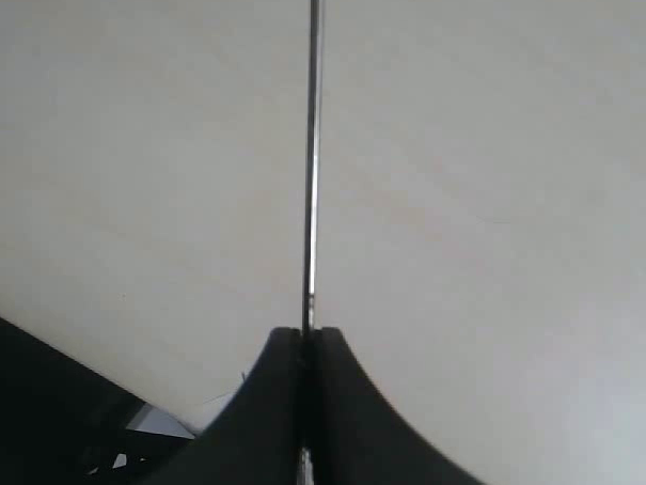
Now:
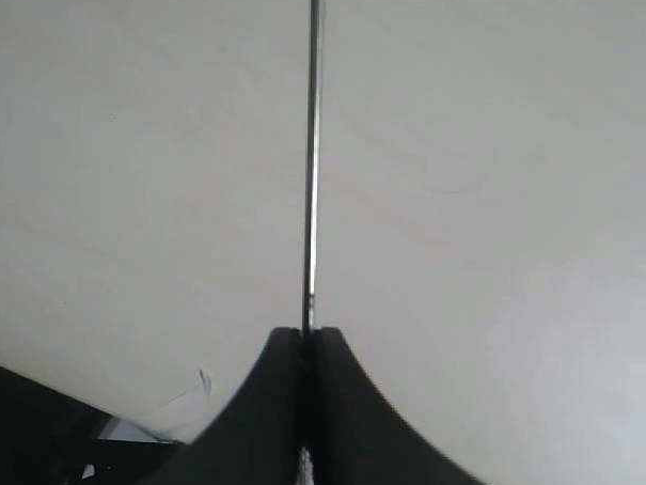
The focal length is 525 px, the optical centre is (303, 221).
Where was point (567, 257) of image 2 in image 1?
[614, 297]
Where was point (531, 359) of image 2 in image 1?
[569, 395]
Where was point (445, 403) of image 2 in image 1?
[480, 430]
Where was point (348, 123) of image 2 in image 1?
[405, 147]
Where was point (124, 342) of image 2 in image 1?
[174, 339]
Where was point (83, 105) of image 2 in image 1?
[158, 112]
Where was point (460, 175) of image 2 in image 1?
[512, 206]
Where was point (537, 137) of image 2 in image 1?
[592, 174]
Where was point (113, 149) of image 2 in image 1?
[181, 155]
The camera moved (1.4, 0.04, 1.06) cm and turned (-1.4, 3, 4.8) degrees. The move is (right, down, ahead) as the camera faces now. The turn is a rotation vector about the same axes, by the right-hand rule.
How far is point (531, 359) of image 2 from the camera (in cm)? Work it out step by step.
In image 1: (569, 395)
Lens distortion: small
Without the rotation = (569, 395) rotated by (1.4, -3, -4.8) degrees = (546, 356)
Parallax in x = 546 − 531 = 15 px
Pixels from centre = 546 − 303 = 243 px
Depth = (focal length × move right − pixels from centre × move ahead) / parallax = (525 × 1.4 − 243 × 1.06) / 15 = (735 − 257.58) / 15 = 477.42 / 15 = 31.8 cm
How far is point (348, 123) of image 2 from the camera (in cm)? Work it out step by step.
In image 1: (405, 147)
Lens distortion: small
Without the rotation = (405, 147) rotated by (1.4, -3, -4.8) degrees = (370, 127)
Parallax in x = 370 − 348 = 22 px
Pixels from centre = 370 − 303 = 67 px
Depth = (focal length × move right − pixels from centre × move ahead) / parallax = (525 × 1.4 − 67 × 1.06) / 22 = (735 − 71.02) / 22 = 663.98 / 22 = 30.2 cm
